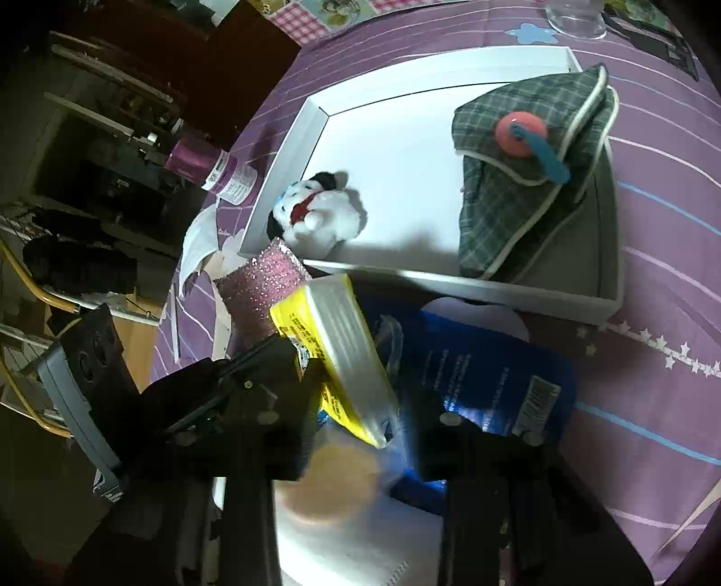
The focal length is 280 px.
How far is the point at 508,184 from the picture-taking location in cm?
9.8

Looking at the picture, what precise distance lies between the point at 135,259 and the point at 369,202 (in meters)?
1.390

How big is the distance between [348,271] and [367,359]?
6.9 centimetres

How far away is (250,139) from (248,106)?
0.632m

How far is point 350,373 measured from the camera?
0.096m

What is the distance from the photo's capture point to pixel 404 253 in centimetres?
17.5

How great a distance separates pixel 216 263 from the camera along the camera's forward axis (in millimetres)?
343

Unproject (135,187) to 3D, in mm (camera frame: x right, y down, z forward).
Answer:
(-2880, -1432, 2533)

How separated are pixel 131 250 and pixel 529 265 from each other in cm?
290.7

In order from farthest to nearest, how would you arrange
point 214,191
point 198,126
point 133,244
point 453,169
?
point 133,244
point 198,126
point 214,191
point 453,169

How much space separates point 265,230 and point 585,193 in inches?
9.78

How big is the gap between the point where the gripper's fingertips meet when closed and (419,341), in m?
0.033

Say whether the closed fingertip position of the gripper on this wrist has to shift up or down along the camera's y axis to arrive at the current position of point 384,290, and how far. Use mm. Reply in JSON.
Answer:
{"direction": "up", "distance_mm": 41}

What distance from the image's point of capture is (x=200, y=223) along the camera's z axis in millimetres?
400

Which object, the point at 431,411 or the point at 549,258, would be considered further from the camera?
the point at 549,258

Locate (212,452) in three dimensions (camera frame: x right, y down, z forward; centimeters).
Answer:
(-4.1, 4.4, 6.2)

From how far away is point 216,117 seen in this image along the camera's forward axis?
962 mm

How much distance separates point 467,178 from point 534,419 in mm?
118

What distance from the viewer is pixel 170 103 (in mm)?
897

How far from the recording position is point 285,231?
7.99 inches

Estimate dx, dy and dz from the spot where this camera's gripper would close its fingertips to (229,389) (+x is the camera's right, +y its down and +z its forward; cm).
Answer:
(-7.8, 1.9, 1.9)

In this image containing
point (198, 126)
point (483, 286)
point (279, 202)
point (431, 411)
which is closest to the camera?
point (431, 411)

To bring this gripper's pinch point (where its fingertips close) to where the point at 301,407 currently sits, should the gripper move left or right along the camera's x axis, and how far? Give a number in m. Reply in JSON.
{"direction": "left", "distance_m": 0.019}

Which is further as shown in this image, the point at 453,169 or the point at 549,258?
the point at 453,169

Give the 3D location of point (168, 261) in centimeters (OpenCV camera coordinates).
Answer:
(-184.3, -34.9, 224.6)

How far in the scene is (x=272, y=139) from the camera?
360 millimetres
